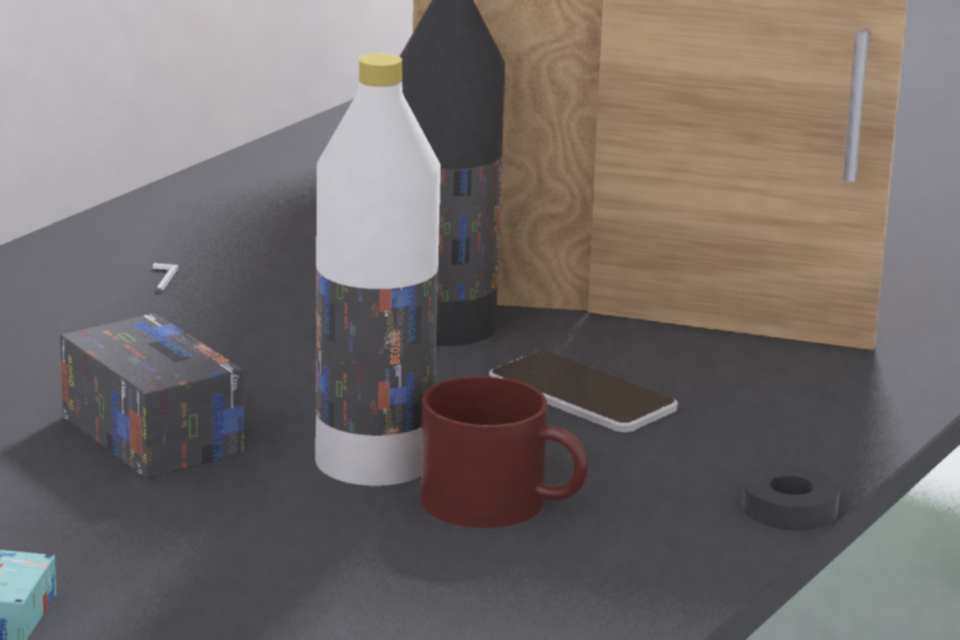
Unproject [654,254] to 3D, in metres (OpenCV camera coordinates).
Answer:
(0.148, -0.055, 2.145)

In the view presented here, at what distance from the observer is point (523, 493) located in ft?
5.912

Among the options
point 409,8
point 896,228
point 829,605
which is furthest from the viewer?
point 829,605

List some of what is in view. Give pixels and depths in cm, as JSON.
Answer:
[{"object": "bottle", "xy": [375, 284], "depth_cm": 180.0}, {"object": "phone", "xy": [588, 391], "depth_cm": 201.0}]

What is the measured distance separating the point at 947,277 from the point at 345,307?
2.320ft

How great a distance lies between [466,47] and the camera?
6.648 ft

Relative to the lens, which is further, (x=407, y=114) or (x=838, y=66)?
(x=838, y=66)

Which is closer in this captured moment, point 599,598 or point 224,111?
point 599,598

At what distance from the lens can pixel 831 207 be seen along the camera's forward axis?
6.845 ft

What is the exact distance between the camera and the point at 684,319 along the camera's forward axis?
7.081ft

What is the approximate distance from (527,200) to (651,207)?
0.355ft

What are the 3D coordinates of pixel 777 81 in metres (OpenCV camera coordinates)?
(0.242, -0.194, 2.061)

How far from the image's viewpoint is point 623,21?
6.820ft

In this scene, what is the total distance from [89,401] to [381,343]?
9.70 inches

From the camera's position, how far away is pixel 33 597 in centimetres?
163.9

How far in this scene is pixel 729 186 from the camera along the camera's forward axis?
2.104 meters

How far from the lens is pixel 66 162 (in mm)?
2353

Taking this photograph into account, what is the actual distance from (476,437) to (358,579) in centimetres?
13.4
